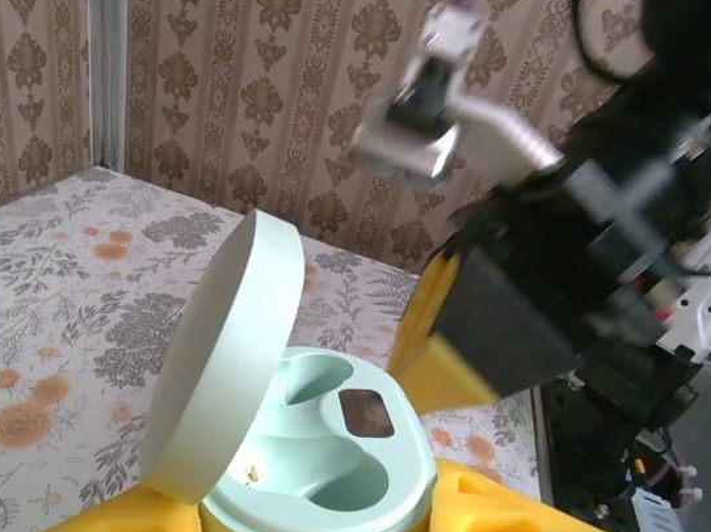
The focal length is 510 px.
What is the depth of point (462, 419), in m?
0.52
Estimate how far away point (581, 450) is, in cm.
50.2
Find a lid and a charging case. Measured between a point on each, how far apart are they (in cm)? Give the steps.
Lid: at (236, 324), depth ≈ 6.2 cm
Charging case: at (315, 509), depth ≈ 7.0 cm
Gap in the image plane ≈ 2.7 cm
Depth gap = 7.0 − 6.2 = 0.8 cm
Total distance = √(gap in the image plane² + depth gap²) = √(2.7² + 0.8²) = 2.8 cm
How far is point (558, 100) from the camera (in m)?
0.65
